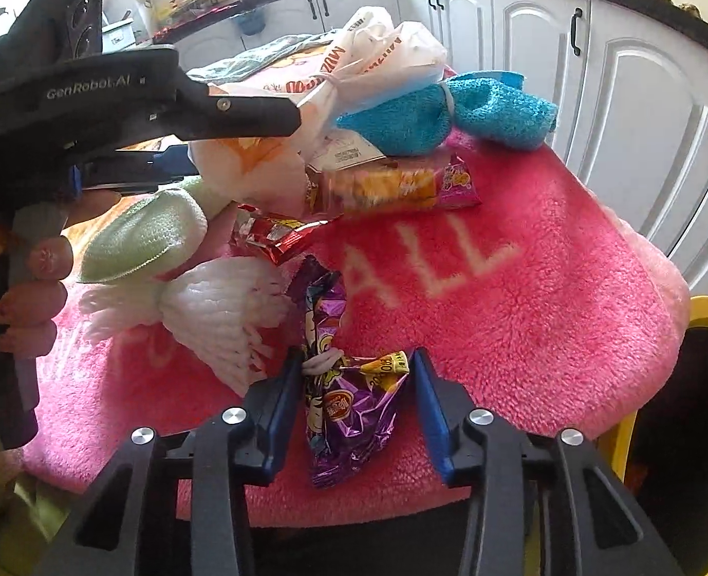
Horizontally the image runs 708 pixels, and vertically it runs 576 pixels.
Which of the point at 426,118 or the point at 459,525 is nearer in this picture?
the point at 459,525

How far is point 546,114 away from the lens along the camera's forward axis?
0.151m

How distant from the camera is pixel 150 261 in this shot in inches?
4.84

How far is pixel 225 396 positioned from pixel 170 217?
91mm

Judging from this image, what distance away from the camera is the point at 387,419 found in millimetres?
106

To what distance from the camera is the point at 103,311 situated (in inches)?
5.31

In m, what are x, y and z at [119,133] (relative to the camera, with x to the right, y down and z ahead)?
(-0.084, -0.054, 0.079)

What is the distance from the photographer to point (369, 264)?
156 millimetres

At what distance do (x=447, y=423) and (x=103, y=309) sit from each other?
0.580 feet

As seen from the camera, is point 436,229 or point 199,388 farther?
point 436,229

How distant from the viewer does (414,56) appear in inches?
6.04

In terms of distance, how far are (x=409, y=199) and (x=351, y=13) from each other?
1.672 m

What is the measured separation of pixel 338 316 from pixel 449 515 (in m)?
0.117

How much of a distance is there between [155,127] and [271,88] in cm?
6.5

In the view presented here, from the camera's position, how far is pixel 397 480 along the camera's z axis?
0.325ft

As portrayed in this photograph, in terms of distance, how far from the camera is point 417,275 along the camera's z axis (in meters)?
0.147

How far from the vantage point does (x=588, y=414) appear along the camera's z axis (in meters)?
0.094

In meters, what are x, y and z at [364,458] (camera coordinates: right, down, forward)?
(0.003, 0.062, 0.102)

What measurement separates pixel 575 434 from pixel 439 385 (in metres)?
0.047

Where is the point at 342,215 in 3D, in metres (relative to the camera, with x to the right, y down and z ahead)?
(-0.006, -0.039, 0.166)

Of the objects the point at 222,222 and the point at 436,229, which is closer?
the point at 436,229
